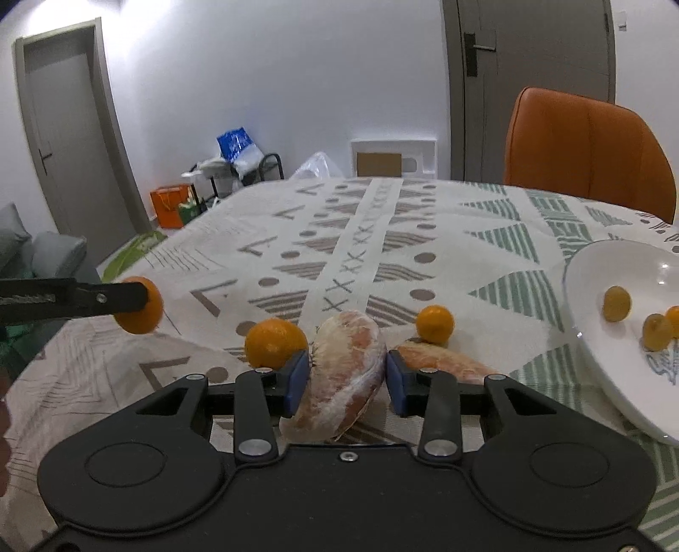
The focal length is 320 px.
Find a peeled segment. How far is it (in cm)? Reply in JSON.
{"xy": [347, 349], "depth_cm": 12.5}
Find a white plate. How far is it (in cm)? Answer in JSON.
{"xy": [607, 342], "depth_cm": 16.3}
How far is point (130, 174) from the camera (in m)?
2.000
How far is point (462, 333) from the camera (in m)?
0.199
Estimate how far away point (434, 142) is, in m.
1.435
